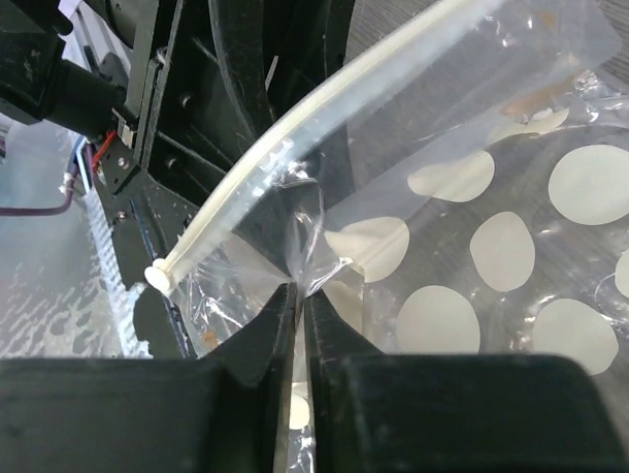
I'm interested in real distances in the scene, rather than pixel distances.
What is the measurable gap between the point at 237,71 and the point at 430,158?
0.101m

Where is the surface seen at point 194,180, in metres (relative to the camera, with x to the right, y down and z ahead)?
(-0.053, -0.025, 0.177)

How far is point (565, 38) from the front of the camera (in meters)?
0.183

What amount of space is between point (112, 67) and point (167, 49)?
391 mm

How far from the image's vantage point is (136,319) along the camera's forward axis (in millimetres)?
328

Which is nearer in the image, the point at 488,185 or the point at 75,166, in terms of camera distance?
the point at 488,185

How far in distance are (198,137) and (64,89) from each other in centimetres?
29.0

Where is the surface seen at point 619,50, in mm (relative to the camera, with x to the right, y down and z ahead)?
(129, -79, 175)

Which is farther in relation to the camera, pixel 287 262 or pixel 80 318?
pixel 80 318

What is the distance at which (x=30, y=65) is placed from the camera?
334 millimetres

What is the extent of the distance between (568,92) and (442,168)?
0.198ft

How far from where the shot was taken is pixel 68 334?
38.8 cm

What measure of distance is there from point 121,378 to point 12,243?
632mm

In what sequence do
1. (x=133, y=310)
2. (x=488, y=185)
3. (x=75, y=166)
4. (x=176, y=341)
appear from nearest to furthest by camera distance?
(x=488, y=185) → (x=176, y=341) → (x=133, y=310) → (x=75, y=166)

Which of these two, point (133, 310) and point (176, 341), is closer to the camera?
point (176, 341)

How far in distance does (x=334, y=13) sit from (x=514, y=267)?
129mm

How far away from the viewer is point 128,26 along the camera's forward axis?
0.169 metres

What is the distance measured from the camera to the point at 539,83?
18.2 cm

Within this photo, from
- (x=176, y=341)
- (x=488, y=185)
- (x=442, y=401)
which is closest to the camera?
(x=442, y=401)

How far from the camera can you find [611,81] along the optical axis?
173 millimetres

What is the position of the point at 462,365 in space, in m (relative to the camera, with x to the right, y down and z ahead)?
(0.012, 0.011, 0.034)

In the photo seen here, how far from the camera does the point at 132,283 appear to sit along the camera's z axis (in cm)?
34.3

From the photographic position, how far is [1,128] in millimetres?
649
